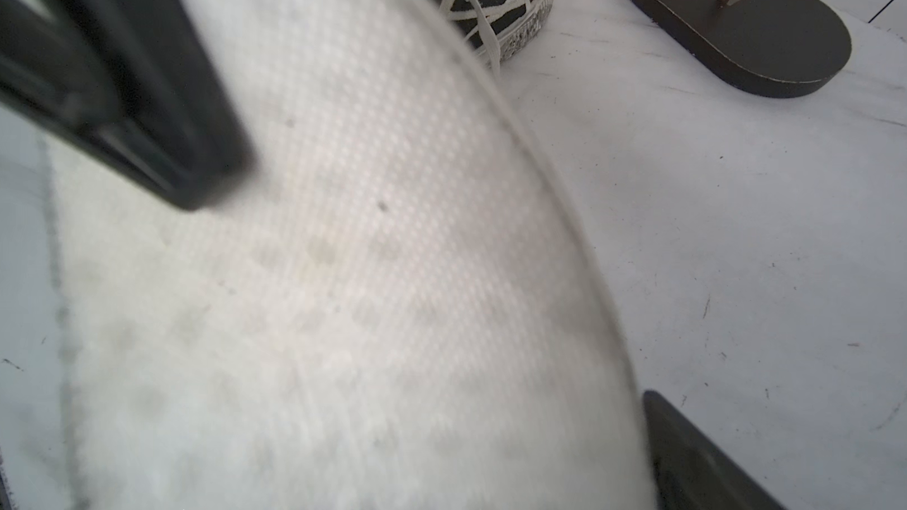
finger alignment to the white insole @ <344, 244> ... Left by 0.018 meters, then up by 0.057 meters
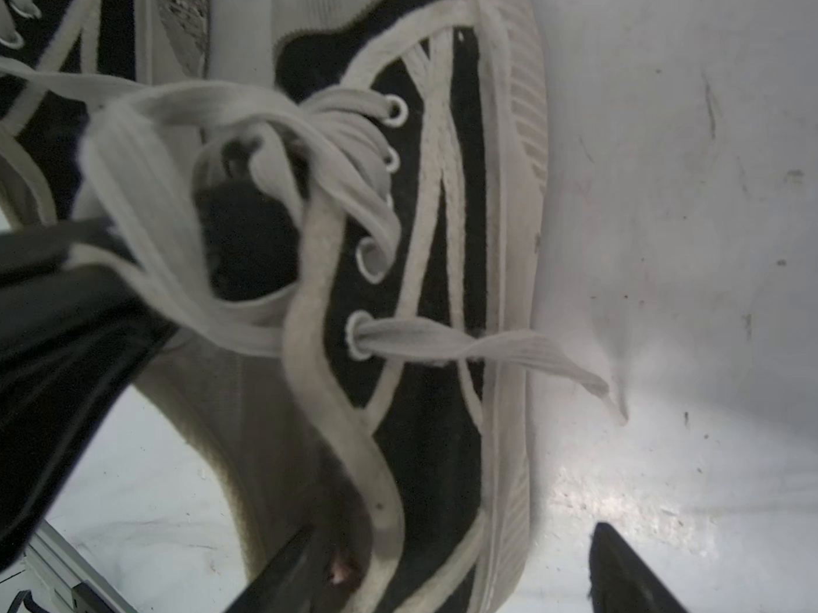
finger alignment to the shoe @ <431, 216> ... Left by 0.007 meters, then up by 0.065 meters
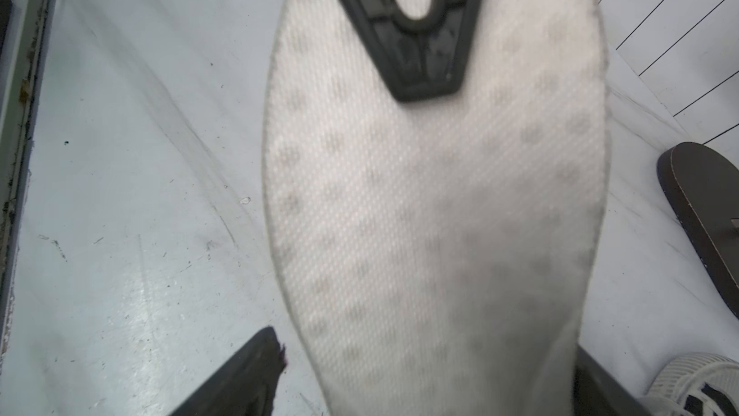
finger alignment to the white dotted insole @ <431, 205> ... Right by 0.005 meters, then up by 0.050 meters
